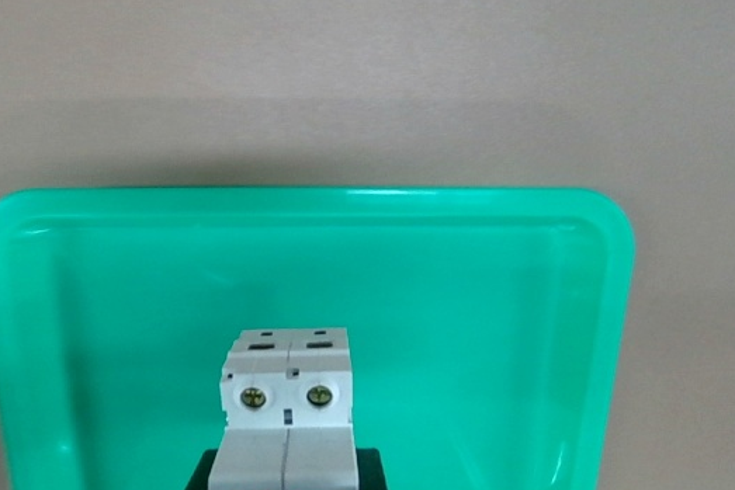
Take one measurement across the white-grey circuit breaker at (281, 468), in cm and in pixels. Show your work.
True size ~ 3.6 cm
Endpoints: (211, 468), (357, 468)
Apparent size = 357 - 211 = 146 px
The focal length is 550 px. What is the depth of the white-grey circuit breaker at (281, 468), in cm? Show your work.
Depth = focal length * true size / apparent size = 550 * 3.6 / 146 = 13.6 cm
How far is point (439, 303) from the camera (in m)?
0.31
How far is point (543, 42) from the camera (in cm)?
27.2
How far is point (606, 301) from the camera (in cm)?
28.3
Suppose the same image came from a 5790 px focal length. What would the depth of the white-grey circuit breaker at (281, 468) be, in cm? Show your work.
Depth = focal length * true size / apparent size = 5790 * 3.6 / 146 = 142.8 cm
